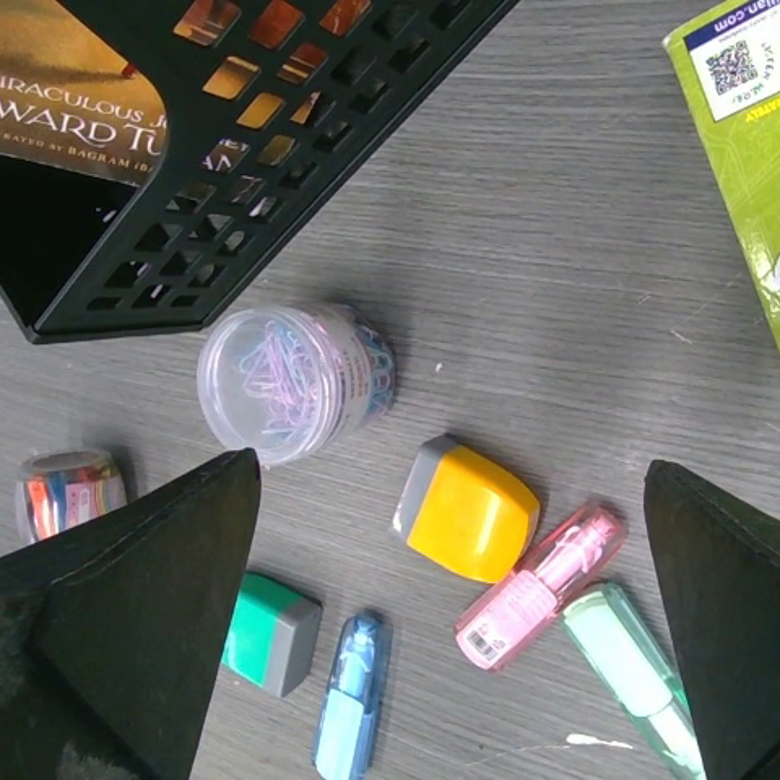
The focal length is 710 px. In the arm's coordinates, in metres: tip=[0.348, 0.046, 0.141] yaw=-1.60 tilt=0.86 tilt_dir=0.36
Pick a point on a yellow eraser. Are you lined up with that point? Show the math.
Yellow eraser: pixel (468, 507)
Where the gripper would land if lowered straight down: (587, 405)
Error right in the image ≈ -0.039 m
Error up in the image ≈ -0.039 m
Image right, in the arm's axes = (cos(yaw), sin(yaw)) = (cos(-1.60), sin(-1.60)) = (-0.029, -1.000)
Image up, in the arm's axes = (-sin(yaw), cos(yaw)) = (1.000, -0.029)
Move = error right × image right + error up × image up = -0.039 × (-0.029, -1.000) + (-0.039) × (1.000, -0.029) = (-0.038, 0.040) m
Target = tip + move = (0.348, 0.046) + (-0.038, 0.040) = (0.310, 0.086) m
Length of the move = √((-0.038)² + 0.040²) = 0.055 m
Lined up (within 0.02 m)? 0.055 ≥ 0.02, so no
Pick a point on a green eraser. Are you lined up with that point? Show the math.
Green eraser: pixel (272, 634)
Where the gripper would land if lowered straight down: (587, 405)
Error right in the image ≈ -0.137 m
Error up in the image ≈ -0.111 m
Image right, in the arm's axes = (cos(yaw), sin(yaw)) = (cos(-1.60), sin(-1.60)) = (-0.029, -1.000)
Image up, in the arm's axes = (-sin(yaw), cos(yaw)) = (1.000, -0.029)
Move = error right × image right + error up × image up = -0.137 × (-0.029, -1.000) + (-0.111) × (1.000, -0.029) = (-0.107, 0.140) m
Target = tip + move = (0.348, 0.046) + (-0.107, 0.140) = (0.241, 0.186) m
Length of the move = √((-0.107)² + 0.140²) = 0.176 m
Lined up (within 0.02 m)? 0.176 ≥ 0.02, so no
